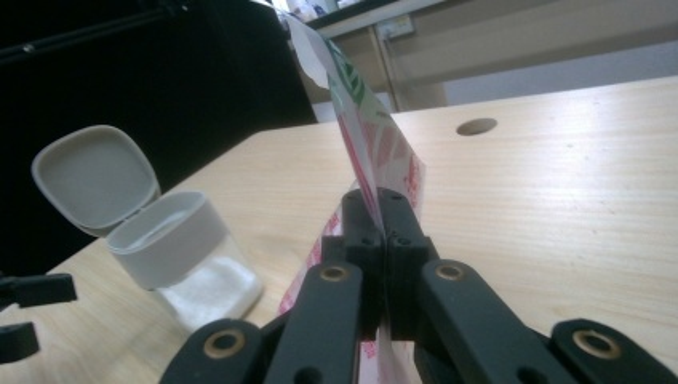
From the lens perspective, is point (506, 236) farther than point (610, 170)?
No

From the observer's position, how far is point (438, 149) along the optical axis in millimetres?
423

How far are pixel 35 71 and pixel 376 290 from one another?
1.282 m

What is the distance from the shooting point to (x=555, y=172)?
0.311 metres

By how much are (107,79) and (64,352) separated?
1.019m

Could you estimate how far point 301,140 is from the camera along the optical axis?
2.125ft

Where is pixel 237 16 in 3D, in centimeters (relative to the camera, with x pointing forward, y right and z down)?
(137.3, -40.1, -69.5)

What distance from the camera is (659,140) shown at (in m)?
0.299

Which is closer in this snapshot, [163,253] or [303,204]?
[163,253]

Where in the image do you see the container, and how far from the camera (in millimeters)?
(181, 247), 248 millimeters

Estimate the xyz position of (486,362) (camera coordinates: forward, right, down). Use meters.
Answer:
(0.049, 0.021, 0.024)

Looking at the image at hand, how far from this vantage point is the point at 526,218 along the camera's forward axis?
0.276 m

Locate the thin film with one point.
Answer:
(376, 170)

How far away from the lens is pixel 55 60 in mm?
1000

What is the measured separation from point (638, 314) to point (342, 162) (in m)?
0.362

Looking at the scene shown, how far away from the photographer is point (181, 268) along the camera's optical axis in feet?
0.826

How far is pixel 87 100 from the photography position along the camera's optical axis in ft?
3.430

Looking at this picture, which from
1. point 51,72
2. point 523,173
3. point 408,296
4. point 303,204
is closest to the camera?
point 408,296

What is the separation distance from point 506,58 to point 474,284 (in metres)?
1.717
